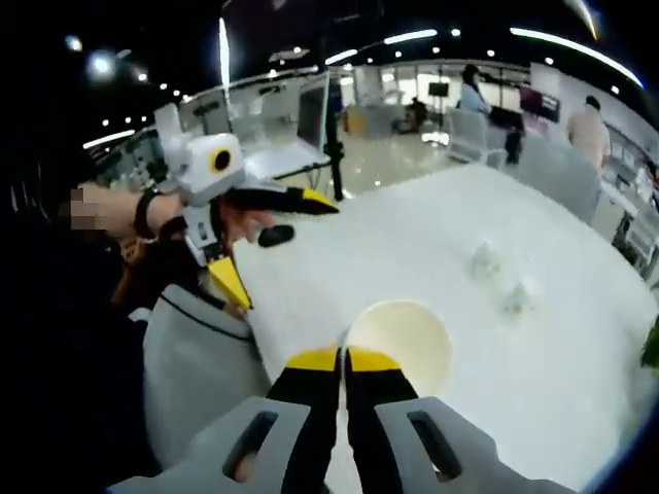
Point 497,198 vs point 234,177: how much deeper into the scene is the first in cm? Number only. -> 42.4
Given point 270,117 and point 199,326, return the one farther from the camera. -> point 270,117
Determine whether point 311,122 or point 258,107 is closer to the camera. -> point 311,122
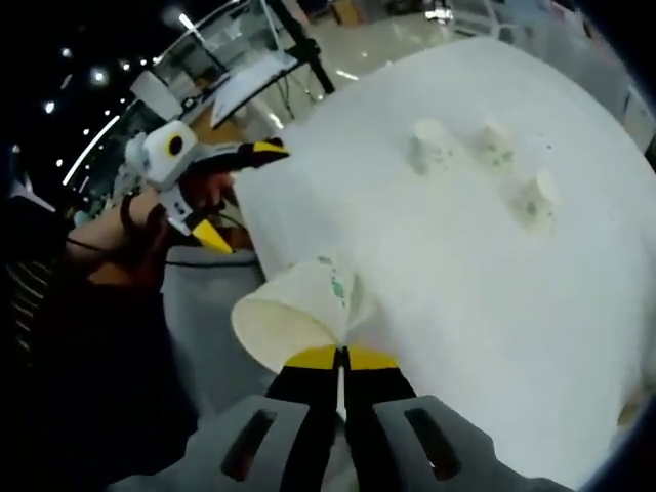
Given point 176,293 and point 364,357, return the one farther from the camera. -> point 176,293
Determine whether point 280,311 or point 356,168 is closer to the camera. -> point 280,311
